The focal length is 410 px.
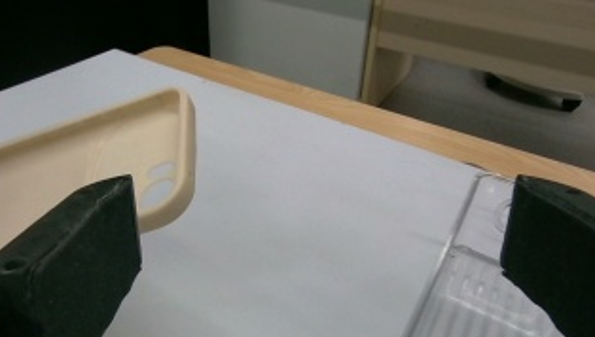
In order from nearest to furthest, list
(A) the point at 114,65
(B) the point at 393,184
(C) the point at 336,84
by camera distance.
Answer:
(B) the point at 393,184
(A) the point at 114,65
(C) the point at 336,84

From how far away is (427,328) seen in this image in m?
0.273

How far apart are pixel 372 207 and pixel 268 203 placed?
93 mm

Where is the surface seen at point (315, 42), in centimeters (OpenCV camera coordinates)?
(6.9, -49.3, 160.9)

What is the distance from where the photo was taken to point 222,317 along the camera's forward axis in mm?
273

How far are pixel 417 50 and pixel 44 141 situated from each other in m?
1.412

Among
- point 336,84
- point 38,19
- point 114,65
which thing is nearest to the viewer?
point 114,65

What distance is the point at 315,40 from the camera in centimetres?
160.5

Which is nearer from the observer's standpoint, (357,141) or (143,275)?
(143,275)

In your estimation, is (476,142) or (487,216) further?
(476,142)

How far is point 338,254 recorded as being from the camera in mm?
323

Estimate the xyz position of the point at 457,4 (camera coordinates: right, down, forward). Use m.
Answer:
(0.503, -0.517, 1.304)

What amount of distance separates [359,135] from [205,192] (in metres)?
0.186

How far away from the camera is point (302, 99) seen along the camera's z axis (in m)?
0.571

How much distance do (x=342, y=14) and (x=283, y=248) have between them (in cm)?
133.0

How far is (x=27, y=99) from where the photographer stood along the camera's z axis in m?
0.502

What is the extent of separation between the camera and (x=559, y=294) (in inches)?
3.30

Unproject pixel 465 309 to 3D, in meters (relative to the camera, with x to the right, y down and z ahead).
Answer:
(0.114, 0.096, 0.284)

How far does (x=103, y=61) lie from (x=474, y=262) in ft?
1.843

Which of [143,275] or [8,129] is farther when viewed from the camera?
[8,129]

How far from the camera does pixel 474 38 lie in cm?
133.2

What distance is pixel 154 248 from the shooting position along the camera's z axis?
0.317 m

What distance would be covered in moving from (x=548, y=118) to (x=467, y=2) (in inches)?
30.54
